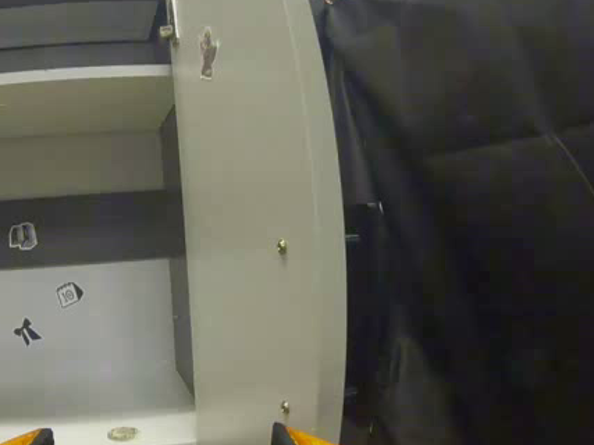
Operator: Can you tell me whether the spot at (488, 349) or the spot at (340, 377) is closer to the camera?
Robot: spot at (340, 377)
Operator: If I drew a straight line from the spot at (488, 349) to the spot at (111, 281), how long would it be (centimeters)? No need to be exact. Number only.
Robot: 68
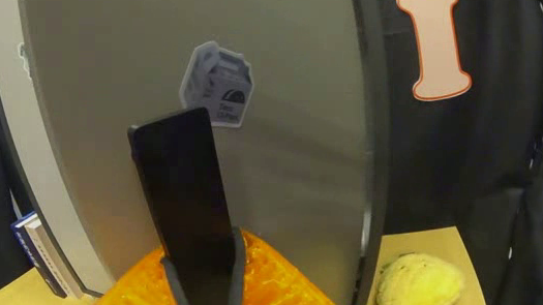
Operator: Can you tell me whether the spot at (462, 227) or the spot at (277, 284) is closer to the camera?
Robot: spot at (277, 284)
Operator: If I drew a straight line from the spot at (277, 284) to the spot at (171, 78), how long would it be (centimeters)? No need to be exact. Number only.
Robot: 11
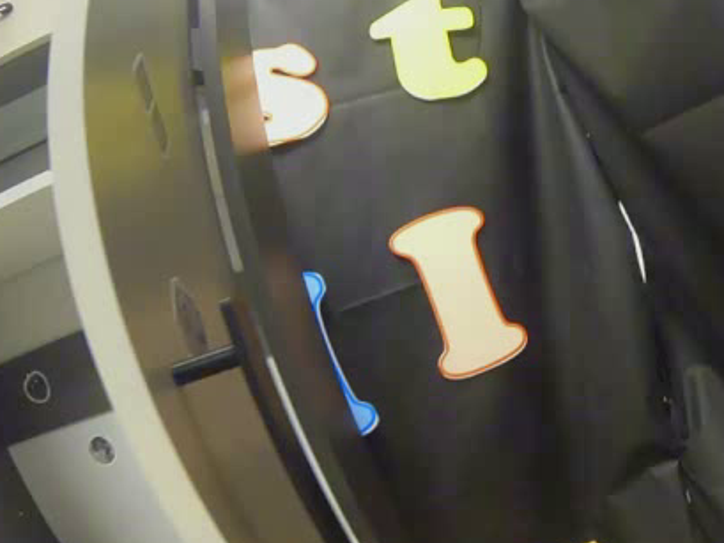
Operator: Can you tell me whether the spot at (126, 183) or the spot at (654, 68) is closer to the camera?
Robot: spot at (126, 183)
Operator: If I drew a straight line from the spot at (301, 234) to the spot at (710, 221), how long would it be (centimeters)? No need to be exact. Number only.
Robot: 64
